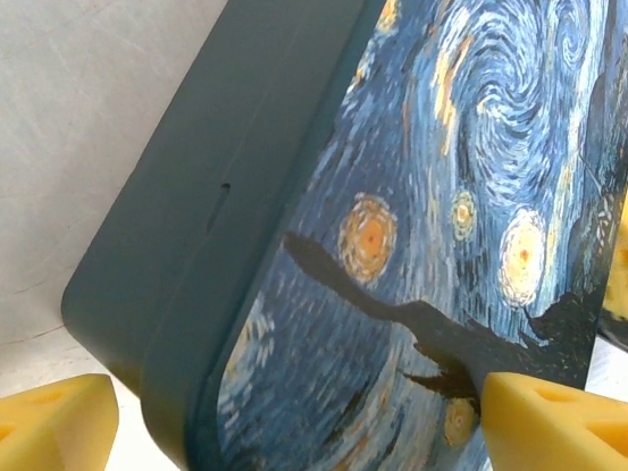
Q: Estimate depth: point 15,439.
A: Around 6.3cm.
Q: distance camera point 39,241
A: Around 10.2cm.
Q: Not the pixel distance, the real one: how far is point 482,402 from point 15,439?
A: Around 8.6cm.
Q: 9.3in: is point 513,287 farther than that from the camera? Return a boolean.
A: False
